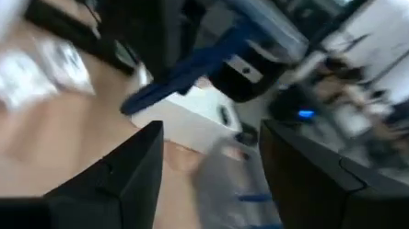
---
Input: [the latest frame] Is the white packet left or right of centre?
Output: left
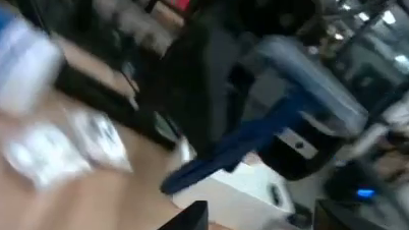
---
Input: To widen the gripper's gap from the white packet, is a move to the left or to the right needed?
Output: right
